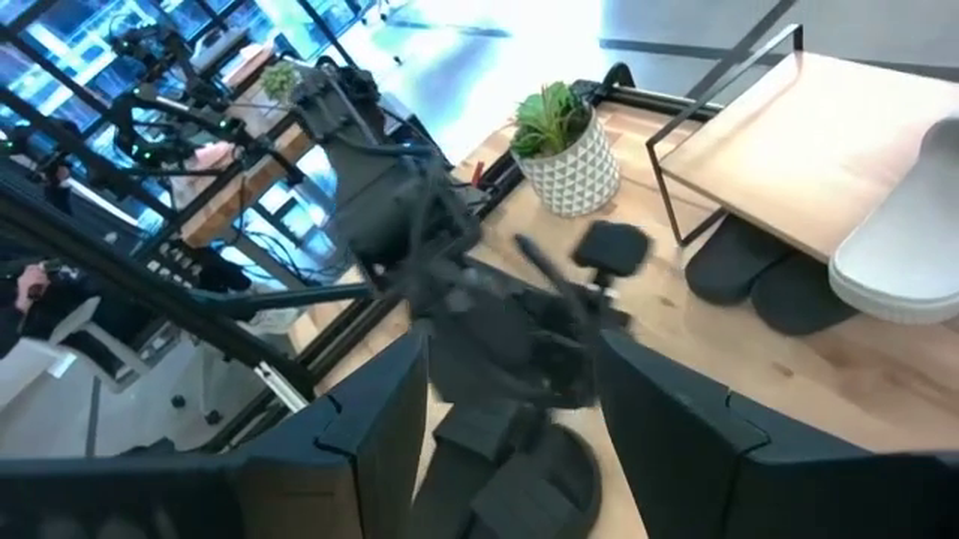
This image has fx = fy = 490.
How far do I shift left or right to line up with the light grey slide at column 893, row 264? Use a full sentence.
The left-right offset of the light grey slide at column 893, row 264 with respect to the end effector is 265 millimeters to the right.
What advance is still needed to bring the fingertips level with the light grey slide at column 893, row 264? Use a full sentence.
Looking down the gripper's axis, the fingertips are behind the light grey slide at column 893, row 264 by 203 millimeters.
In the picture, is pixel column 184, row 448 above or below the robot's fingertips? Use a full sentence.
In the picture, pixel column 184, row 448 is below the robot's fingertips.
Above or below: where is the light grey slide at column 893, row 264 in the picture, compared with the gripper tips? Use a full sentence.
The light grey slide at column 893, row 264 appears above the gripper tips in the picture.
